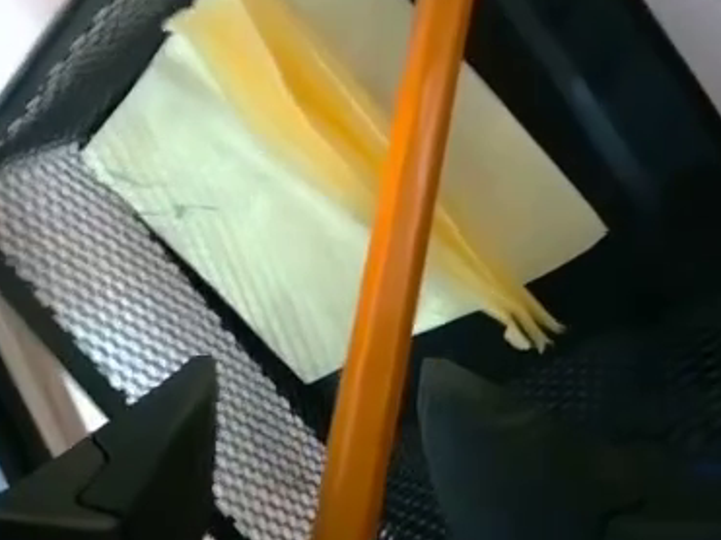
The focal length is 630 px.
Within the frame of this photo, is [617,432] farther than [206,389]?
Yes

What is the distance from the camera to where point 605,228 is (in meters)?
0.12

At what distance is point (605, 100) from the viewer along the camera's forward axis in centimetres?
11.5

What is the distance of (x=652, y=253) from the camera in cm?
12.4

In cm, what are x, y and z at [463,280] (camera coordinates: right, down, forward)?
(1.9, 0.2, 12.7)

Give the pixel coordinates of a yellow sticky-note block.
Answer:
[306, 193]

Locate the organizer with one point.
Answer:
[57,270]

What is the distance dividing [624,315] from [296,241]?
66 millimetres

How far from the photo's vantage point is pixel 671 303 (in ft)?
0.42

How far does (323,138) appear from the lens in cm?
11.5

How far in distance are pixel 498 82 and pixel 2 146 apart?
0.09 metres

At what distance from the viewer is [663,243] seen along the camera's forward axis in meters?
0.12

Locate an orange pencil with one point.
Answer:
(397, 261)

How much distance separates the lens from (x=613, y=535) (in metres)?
0.06

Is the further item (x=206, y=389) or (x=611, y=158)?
(x=611, y=158)

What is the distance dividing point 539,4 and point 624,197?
0.04 metres

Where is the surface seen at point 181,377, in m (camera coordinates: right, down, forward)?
(-0.027, 0.016, 0.093)

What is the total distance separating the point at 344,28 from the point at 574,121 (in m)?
0.04

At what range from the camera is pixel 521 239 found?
12.5cm

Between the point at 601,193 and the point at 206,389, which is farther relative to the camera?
the point at 601,193
